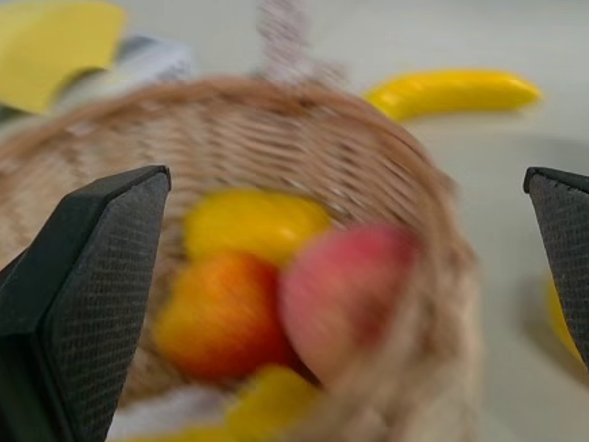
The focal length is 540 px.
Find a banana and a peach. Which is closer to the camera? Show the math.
Banana: pixel (432, 91), depth ≈ 39.3 cm
Peach: pixel (343, 284), depth ≈ 17.8 cm
Depths: 17.8 < 39.3
Closer: peach
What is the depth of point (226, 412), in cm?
17.5
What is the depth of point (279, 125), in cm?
24.4
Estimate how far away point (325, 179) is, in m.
0.24
